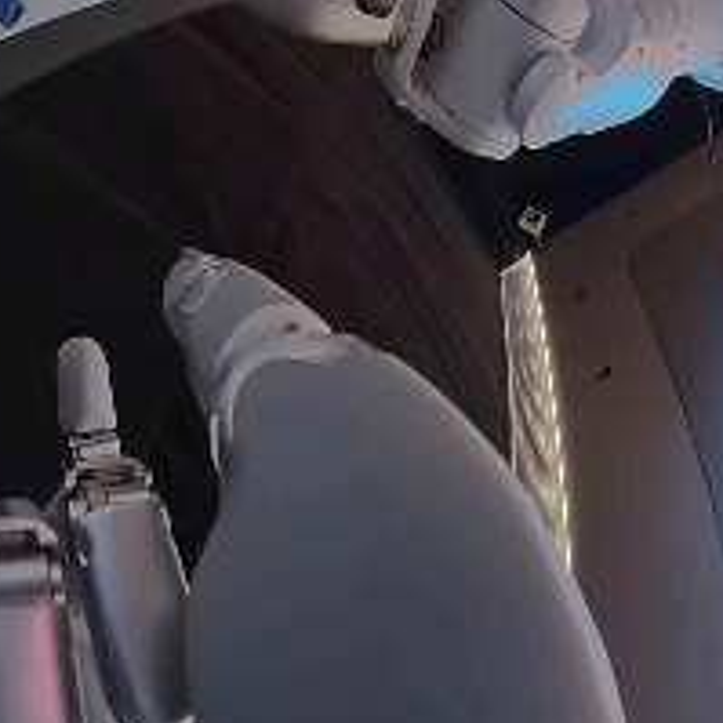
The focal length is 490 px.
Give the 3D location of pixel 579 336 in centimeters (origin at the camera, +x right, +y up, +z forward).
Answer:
(99.5, 11.2, 218.7)

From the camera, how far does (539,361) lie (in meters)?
2.265

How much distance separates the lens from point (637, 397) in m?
1.748

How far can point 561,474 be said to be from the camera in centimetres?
177.9

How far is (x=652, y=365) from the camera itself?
5.888 feet

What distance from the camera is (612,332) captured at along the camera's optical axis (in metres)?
2.054

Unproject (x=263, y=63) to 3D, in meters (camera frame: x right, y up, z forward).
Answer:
(-0.267, 0.755, 1.436)

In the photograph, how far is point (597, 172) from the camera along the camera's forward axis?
264.7 centimetres

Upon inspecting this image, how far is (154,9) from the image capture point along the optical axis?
18.84 inches

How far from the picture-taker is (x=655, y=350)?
71.78 inches

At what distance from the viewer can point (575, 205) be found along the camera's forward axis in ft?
9.096

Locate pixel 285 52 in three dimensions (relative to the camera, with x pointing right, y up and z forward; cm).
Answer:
(-22.3, 87.9, 162.3)
